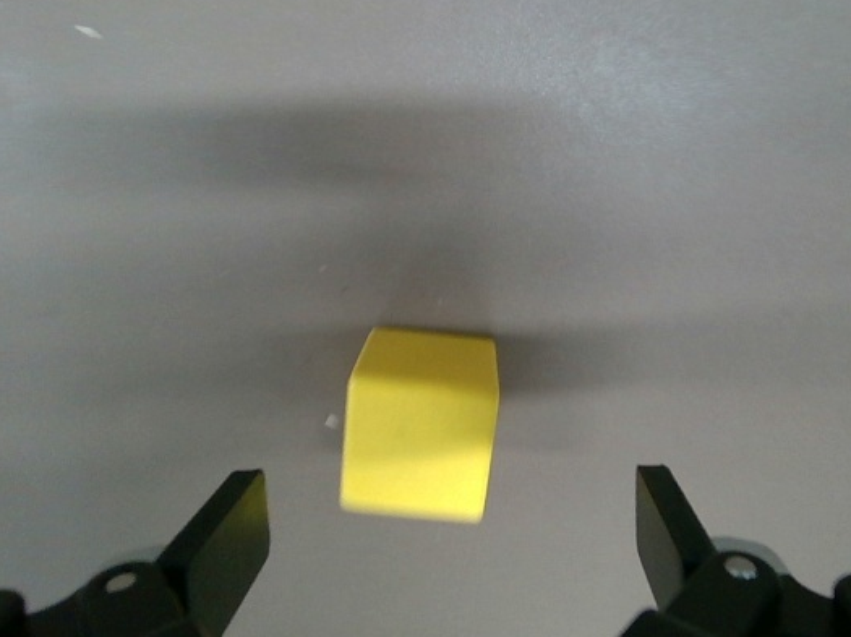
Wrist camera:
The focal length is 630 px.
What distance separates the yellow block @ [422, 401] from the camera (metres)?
0.210 m
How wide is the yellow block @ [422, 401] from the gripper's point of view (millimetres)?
50 mm
